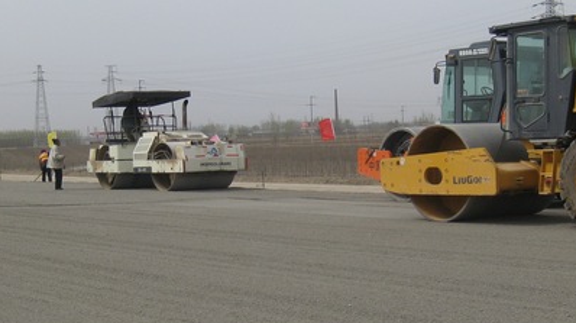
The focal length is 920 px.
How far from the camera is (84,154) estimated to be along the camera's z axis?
67.9m

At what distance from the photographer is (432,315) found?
24.7 ft

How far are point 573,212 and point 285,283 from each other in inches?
217

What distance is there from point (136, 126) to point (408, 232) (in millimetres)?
16941

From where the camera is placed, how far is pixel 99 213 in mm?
18210

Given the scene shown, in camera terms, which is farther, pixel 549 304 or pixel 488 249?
pixel 488 249

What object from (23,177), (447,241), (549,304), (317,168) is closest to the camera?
(549,304)

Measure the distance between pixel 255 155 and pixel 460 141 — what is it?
1142 inches

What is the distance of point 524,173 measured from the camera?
13974 millimetres

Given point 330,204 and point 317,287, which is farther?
point 330,204

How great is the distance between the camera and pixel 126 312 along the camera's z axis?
7.99 metres

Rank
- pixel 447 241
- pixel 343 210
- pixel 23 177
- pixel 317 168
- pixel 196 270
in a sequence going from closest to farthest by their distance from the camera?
pixel 196 270 < pixel 447 241 < pixel 343 210 < pixel 317 168 < pixel 23 177

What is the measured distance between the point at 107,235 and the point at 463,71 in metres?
8.19

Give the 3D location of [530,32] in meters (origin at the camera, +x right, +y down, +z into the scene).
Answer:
(3.69, -1.96, 14.16)

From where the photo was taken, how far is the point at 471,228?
44.9 ft

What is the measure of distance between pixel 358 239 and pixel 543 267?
332 centimetres

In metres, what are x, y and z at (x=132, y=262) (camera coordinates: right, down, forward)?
(-1.85, 1.20, 10.87)

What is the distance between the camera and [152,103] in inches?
1143

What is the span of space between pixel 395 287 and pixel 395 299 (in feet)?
1.82

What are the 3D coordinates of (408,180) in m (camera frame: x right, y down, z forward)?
(1.99, 0.31, 15.20)

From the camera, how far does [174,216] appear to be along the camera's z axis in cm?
1709

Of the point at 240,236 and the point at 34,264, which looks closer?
the point at 34,264

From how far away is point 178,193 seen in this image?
81.9 ft
